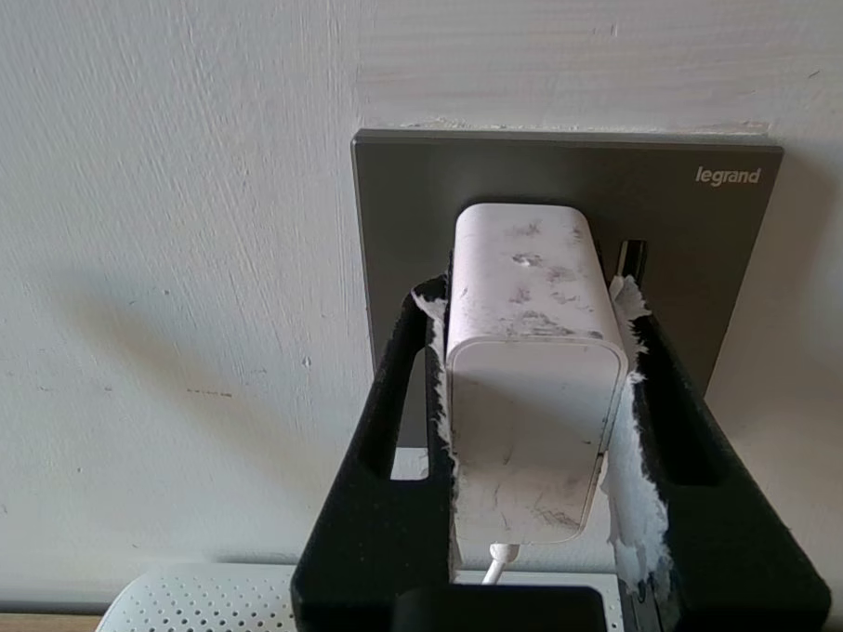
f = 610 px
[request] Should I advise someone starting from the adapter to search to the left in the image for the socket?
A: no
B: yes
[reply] A
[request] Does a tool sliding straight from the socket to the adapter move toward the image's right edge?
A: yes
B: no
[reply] B
